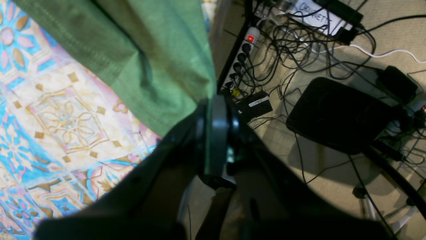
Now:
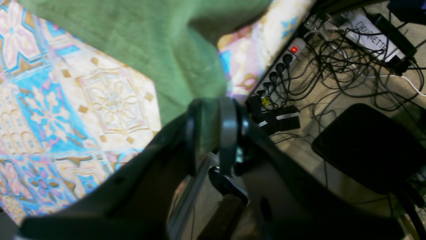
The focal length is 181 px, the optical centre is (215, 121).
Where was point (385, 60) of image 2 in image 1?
[331, 33]
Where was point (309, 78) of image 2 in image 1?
[271, 63]
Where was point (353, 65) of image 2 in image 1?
[305, 43]
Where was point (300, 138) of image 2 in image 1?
[275, 119]
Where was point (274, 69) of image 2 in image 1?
[236, 60]
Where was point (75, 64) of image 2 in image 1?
[23, 94]
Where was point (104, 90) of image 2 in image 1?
[55, 113]
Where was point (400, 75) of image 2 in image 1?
[348, 44]
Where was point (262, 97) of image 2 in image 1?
[231, 88]
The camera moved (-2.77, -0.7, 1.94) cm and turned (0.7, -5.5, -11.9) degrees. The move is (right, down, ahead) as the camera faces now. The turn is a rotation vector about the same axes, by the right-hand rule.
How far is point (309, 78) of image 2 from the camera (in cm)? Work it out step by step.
Match in image 1: (271, 63)
Lens distortion: small
Corrected for the turn = (271, 63) rotated by (-0.7, 5.5, 11.9) degrees = (301, 78)
Parallax in x = 301 - 309 = -8 px, too small to triangulate
Depth by eye ≈ 75.9 cm
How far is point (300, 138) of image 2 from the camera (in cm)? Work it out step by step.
Match in image 1: (275, 119)
Lens distortion: small
Corrected for the turn = (275, 119) rotated by (-0.7, 5.5, 11.9) degrees = (294, 136)
Parallax in x = 294 - 300 = -6 px, too small to triangulate
Depth by eye ≈ 87.1 cm
